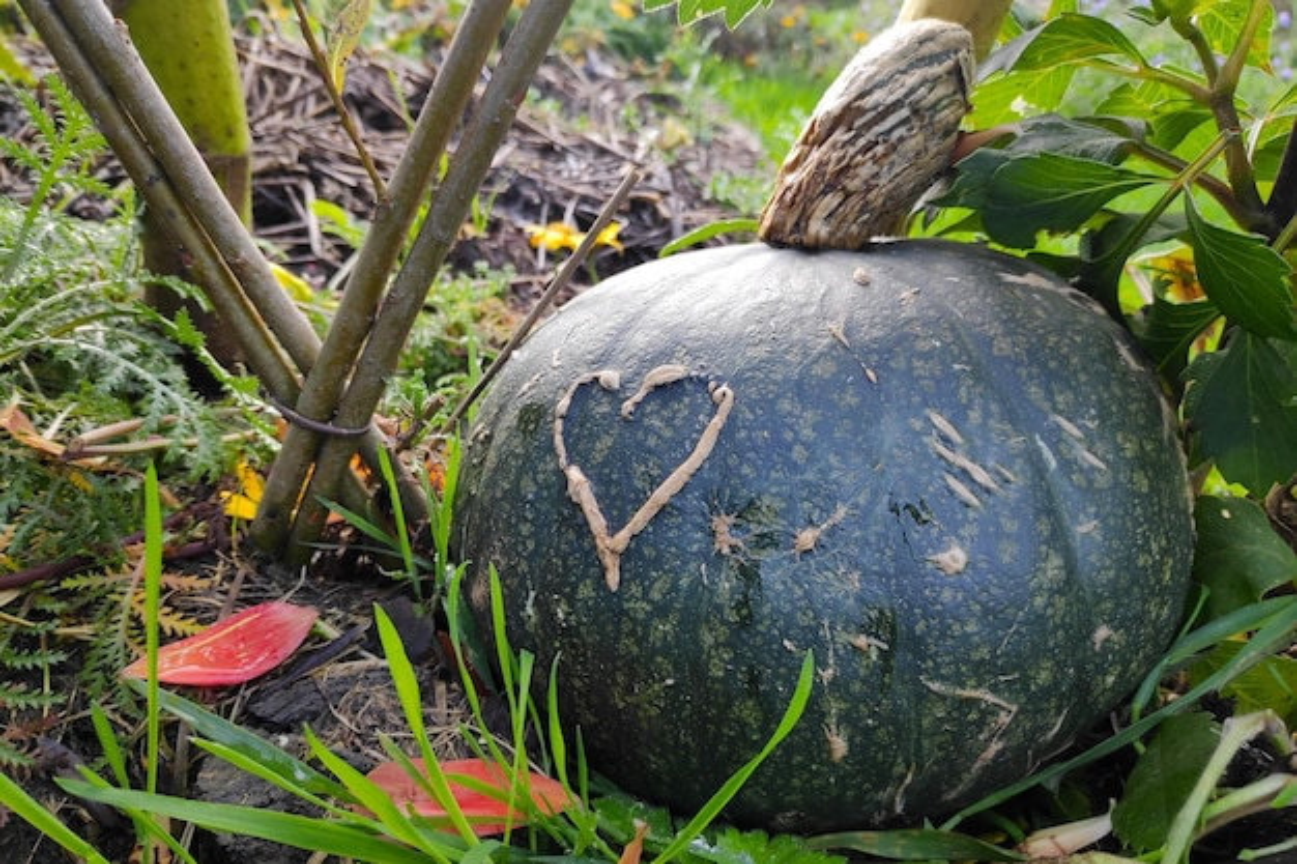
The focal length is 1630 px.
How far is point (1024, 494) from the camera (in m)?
0.419
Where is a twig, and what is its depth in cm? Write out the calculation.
Location: (545, 297)
Endpoints: (444, 434), (639, 170)
Span in pixels = √((639 − 444)² + (434 − 170)²) = 328 px
Physical span ≈ 10.2 cm
Distance = focal length × physical span ÷ span in pixels = 1630 × 10.2 ÷ 328 = 50.7 cm
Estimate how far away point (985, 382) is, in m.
0.430
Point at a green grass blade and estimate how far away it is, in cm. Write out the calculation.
Location: (415, 720)
Endpoints: (376, 606), (469, 842)
Span in pixels = √((469 − 376)² + (842 − 606)²) = 254 px
Physical span ≈ 5.9 cm
Distance = focal length × physical span ÷ span in pixels = 1630 × 5.9 ÷ 254 = 37.9 cm
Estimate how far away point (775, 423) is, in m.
0.421
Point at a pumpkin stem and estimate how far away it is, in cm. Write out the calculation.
Location: (875, 139)
Endpoints: (792, 245), (960, 27)
Span in pixels = √((960 − 792)² + (245 − 27)²) = 275 px
Physical span ≈ 8.0 cm
Distance = focal length × physical span ÷ span in pixels = 1630 × 8.0 ÷ 275 = 47.4 cm
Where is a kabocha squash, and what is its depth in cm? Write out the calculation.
Location: (827, 521)
Endpoints: (460, 521), (1188, 527)
Span in pixels = √((1188 − 460)² + (527 − 521)²) = 728 px
Physical span ≈ 19.0 cm
Distance = focal length × physical span ÷ span in pixels = 1630 × 19.0 ÷ 728 = 42.5 cm
